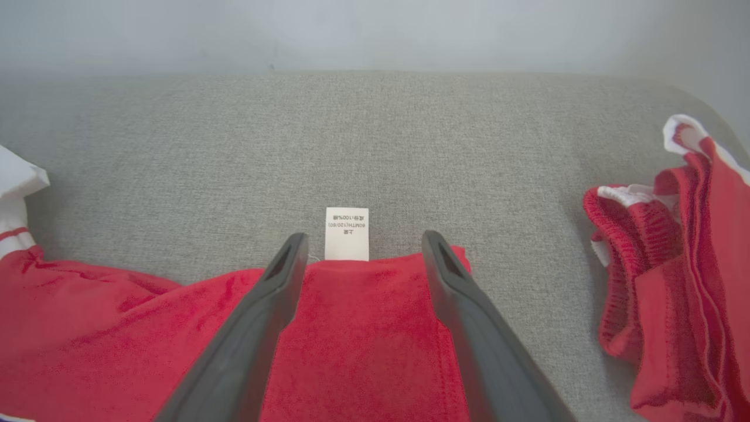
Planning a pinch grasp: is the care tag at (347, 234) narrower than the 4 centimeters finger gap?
Yes

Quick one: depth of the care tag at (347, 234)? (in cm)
17.5 centimeters

